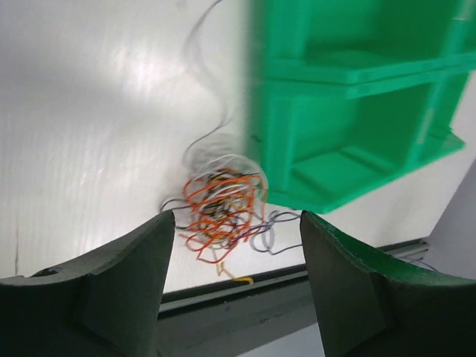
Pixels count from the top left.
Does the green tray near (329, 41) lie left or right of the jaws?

right

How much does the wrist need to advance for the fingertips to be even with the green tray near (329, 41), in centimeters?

21.2

